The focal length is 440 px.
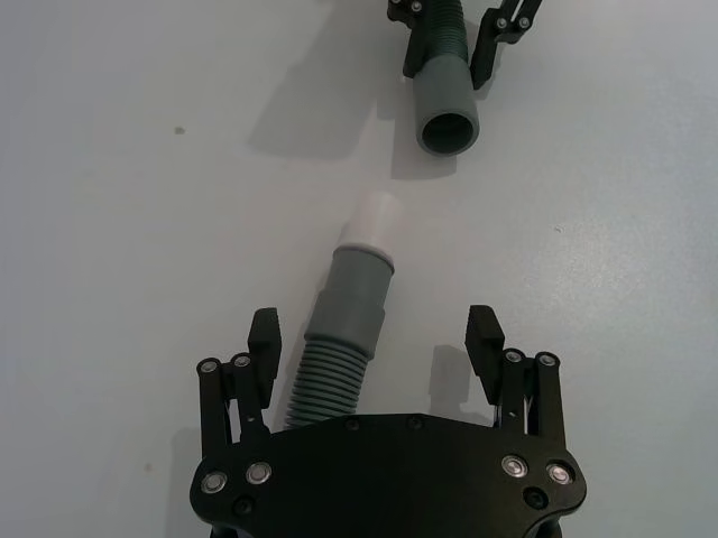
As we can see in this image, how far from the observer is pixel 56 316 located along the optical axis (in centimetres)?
16.6

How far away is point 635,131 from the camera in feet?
0.74

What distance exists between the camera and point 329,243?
18.8 cm

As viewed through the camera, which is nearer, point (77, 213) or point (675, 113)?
point (77, 213)

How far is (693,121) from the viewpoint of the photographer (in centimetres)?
23.0

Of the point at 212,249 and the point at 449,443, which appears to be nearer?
the point at 449,443

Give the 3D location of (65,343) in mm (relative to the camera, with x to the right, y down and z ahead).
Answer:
(-107, 27, 160)

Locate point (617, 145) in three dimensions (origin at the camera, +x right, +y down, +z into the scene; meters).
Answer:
(0.129, -0.063, 0.218)

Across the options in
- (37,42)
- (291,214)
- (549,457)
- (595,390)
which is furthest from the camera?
(37,42)

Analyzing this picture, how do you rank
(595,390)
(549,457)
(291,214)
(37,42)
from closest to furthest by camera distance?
(549,457) → (595,390) → (291,214) → (37,42)

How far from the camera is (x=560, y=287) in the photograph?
17.9 cm

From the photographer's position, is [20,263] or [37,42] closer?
[20,263]

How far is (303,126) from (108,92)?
0.11m

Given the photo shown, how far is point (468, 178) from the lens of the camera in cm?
20.4

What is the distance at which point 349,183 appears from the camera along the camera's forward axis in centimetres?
20.5

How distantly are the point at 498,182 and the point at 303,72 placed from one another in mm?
124

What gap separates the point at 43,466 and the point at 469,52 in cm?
27.8

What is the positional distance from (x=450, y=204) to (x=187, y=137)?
0.429ft

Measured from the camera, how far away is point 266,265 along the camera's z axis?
181mm

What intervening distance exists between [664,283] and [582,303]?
3.8 cm

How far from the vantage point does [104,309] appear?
16.8 centimetres

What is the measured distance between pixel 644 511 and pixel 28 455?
19.8cm

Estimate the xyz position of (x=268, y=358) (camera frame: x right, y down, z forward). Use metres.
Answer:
(-0.030, 0.029, 0.149)
